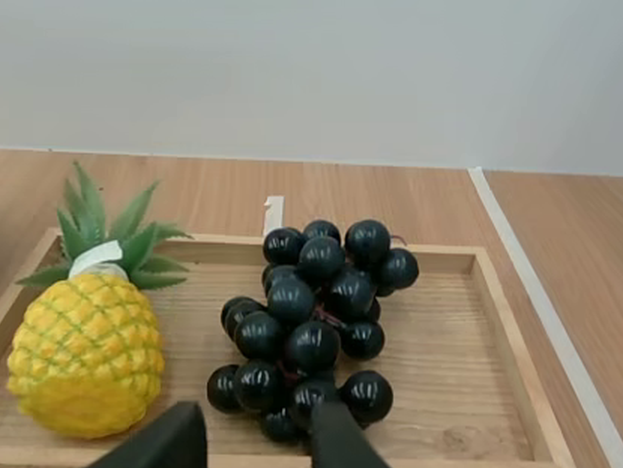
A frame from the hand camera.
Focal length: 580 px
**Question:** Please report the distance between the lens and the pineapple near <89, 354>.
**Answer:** 21.3 centimeters

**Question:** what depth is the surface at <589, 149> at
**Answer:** 48.2 centimeters

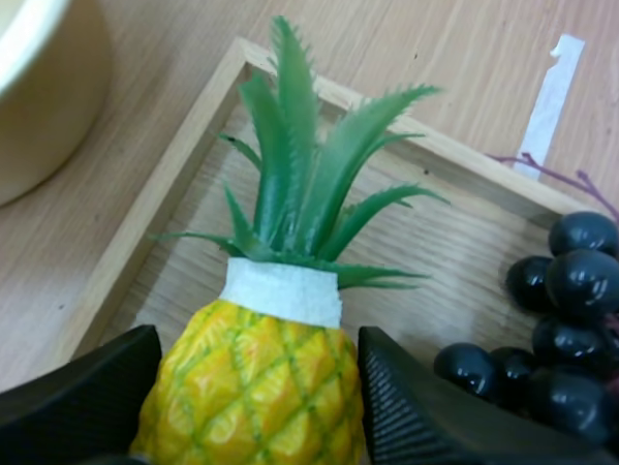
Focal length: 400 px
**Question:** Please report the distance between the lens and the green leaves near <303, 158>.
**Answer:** 9.9 centimeters

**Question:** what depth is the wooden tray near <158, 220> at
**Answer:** 14.0 centimeters

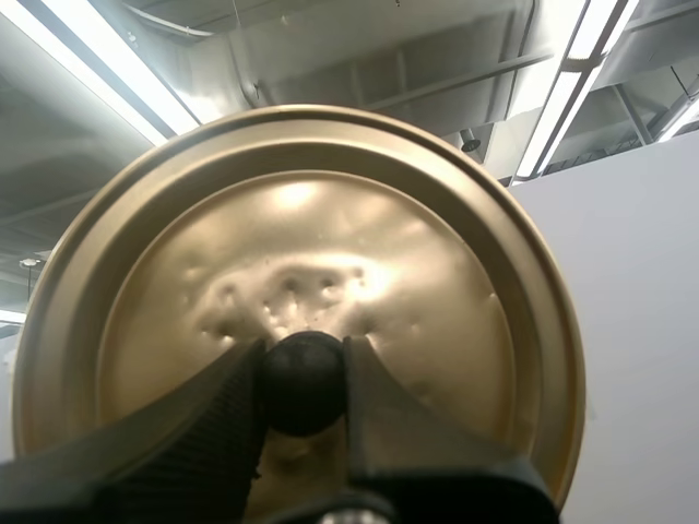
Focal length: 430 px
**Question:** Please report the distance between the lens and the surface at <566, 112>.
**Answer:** 206.3 centimeters

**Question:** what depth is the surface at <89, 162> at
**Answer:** 197.2 centimeters

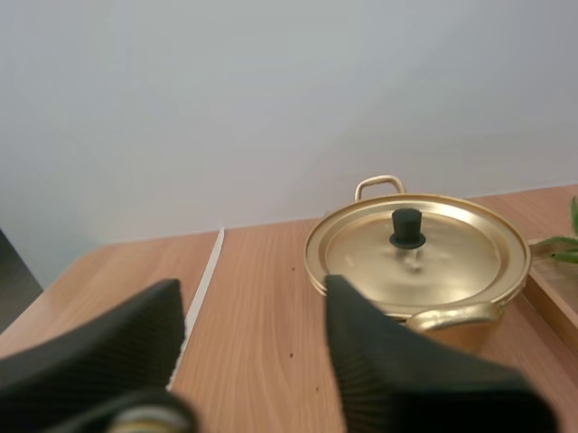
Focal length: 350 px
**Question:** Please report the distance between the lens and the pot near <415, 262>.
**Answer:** 26.1 centimeters

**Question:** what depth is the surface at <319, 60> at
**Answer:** 40.8 centimeters

